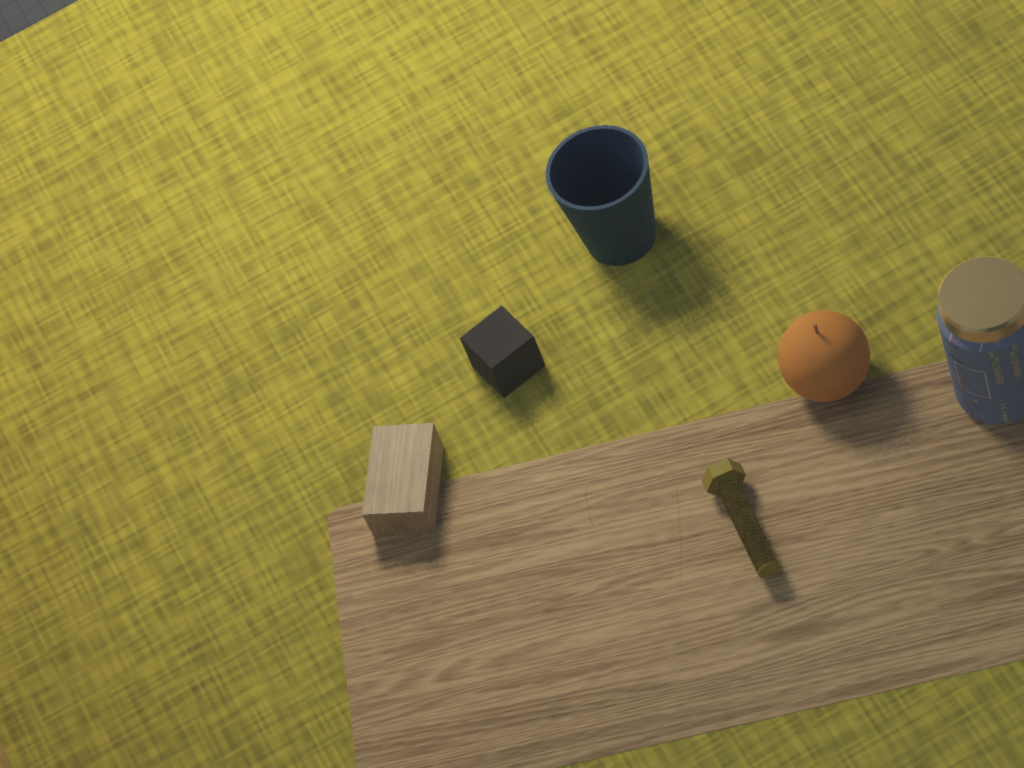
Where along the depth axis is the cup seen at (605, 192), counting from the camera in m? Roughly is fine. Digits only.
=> 2.6
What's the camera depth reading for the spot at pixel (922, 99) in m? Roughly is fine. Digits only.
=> 2.6
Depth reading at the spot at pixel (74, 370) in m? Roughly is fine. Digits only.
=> 2.6
